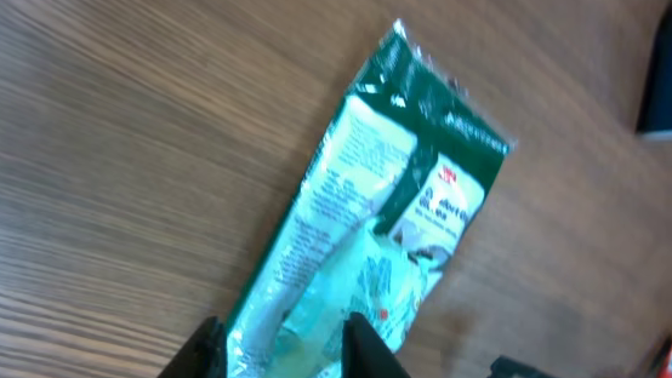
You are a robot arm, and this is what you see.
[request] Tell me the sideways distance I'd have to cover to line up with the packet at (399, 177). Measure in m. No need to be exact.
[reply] right: 0.07
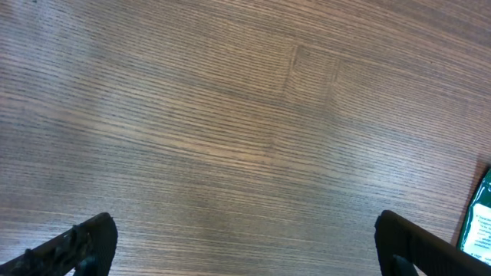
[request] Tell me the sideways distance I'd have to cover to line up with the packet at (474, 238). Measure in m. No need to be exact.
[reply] right: 0.22
